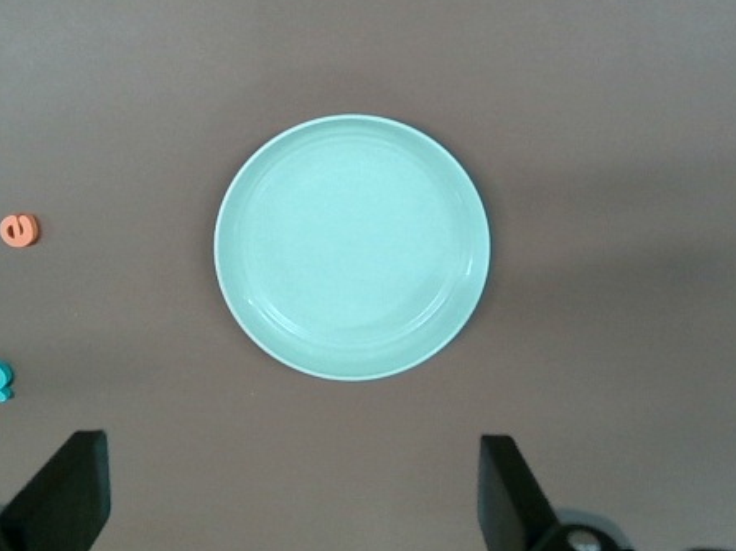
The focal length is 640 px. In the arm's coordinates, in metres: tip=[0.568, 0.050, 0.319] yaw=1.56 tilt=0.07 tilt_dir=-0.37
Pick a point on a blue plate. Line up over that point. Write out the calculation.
Blue plate: at (354, 244)
Spot straight below the gripper: (333, 219)
Offset right in the picture: about 0.015 m
Offset up in the picture: about -0.019 m
Picture right, in the arm's axes = (cos(yaw), sin(yaw)) = (cos(1.56), sin(1.56)) = (0.011, 1.000)
Picture up, in the arm's axes = (-sin(yaw), cos(yaw)) = (-1.000, 0.011)
Move = offset right * picture right + offset up * picture up = 0.015 * (0.011, 1.000) + (-0.019) * (-1.000, 0.011) = (0.019, 0.015) m
Goal = tip + move = (0.568, 0.050) + (0.019, 0.015) = (0.587, 0.065) m
Length of the move = sqrt(0.019^2 + 0.015^2) = 0.024 m
Lined up to begin with (within 0.02 m)? 0.024 >= 0.02, so no
